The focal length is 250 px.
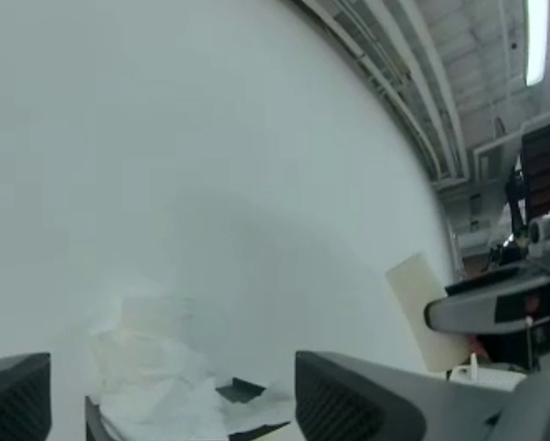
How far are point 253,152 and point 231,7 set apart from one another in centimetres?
46.7

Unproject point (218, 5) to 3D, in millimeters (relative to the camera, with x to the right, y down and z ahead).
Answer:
(-89, -508, 490)

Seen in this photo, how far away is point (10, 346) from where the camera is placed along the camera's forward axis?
9.8 centimetres

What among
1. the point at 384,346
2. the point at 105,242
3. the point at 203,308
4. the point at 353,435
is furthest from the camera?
the point at 384,346

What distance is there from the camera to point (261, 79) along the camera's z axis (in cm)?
49.0

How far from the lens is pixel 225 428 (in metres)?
0.137

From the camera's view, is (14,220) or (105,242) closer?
(14,220)

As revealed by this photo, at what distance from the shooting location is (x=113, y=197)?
0.642 feet

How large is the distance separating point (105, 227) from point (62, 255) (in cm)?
4.7

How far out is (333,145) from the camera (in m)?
0.654

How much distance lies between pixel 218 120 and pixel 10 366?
359 mm

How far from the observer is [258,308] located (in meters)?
0.305

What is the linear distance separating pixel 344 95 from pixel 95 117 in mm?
944

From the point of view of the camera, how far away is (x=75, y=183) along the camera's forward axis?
0.169 meters

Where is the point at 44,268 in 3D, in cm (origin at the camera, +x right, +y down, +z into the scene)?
(-17.3, 3.7, 13.3)

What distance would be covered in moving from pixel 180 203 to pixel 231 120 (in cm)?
17.9

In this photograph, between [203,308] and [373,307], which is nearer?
[203,308]

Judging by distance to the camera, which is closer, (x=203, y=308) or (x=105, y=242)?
(x=105, y=242)

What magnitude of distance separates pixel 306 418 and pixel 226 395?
180mm

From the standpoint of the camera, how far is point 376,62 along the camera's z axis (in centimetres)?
152.8

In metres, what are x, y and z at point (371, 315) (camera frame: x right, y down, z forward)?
(0.230, 0.210, 0.580)

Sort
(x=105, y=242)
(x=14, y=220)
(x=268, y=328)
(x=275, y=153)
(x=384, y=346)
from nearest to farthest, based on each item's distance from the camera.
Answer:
1. (x=14, y=220)
2. (x=105, y=242)
3. (x=268, y=328)
4. (x=275, y=153)
5. (x=384, y=346)

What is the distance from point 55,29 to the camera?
180 millimetres
